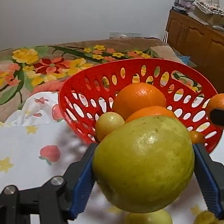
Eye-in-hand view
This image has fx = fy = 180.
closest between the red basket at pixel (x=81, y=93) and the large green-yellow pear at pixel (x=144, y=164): the large green-yellow pear
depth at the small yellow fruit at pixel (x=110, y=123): 240 millimetres
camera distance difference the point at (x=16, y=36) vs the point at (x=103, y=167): 1602 millimetres
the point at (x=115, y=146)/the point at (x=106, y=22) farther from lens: the point at (x=106, y=22)
